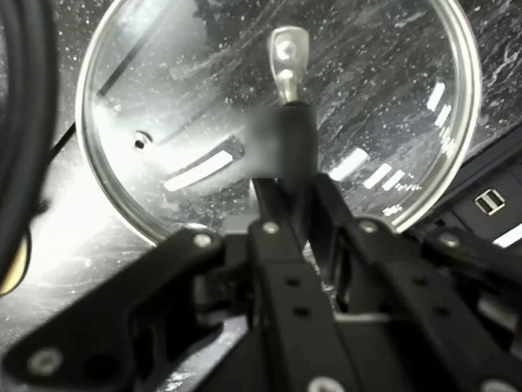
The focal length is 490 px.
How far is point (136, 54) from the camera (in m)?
0.196
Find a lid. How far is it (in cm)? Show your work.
Position in the image: (177, 74)
Edges: (79, 87), (479, 69)
Apparent size = √((479 − 79)² + (87 − 69)²) = 400 px
Physical size ≈ 16.4 cm
Depth = focal length × physical size ÷ apparent size = 490 × 16.4 ÷ 400 = 20.1 cm
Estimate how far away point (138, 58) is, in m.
0.197
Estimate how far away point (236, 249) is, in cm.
12.6
